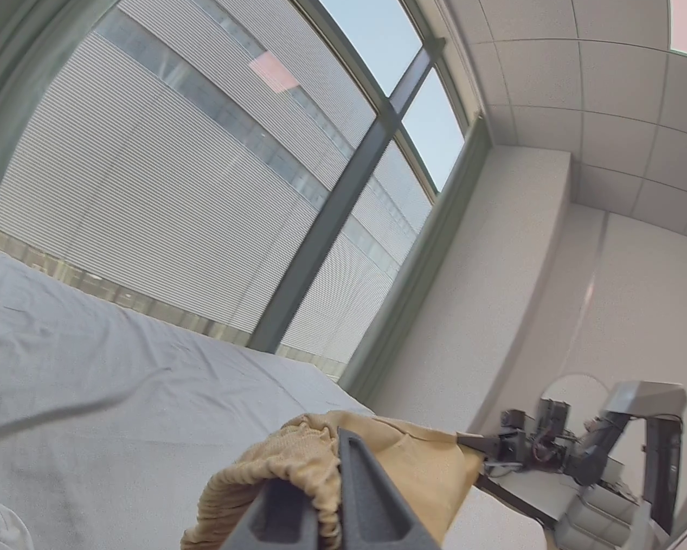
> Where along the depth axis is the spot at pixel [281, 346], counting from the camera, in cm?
~154.9 centimetres
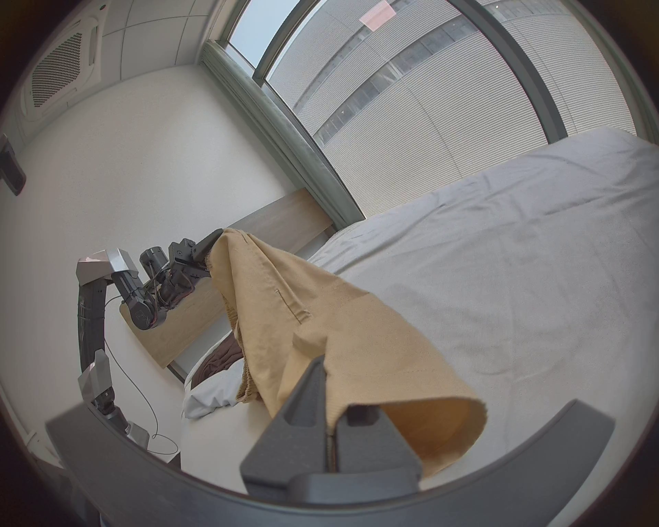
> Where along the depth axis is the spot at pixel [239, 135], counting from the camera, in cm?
~120.4 centimetres
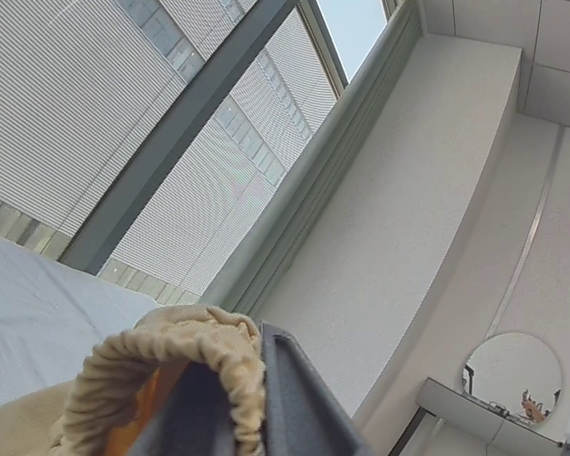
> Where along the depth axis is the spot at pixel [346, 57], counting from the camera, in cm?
~219.7 centimetres
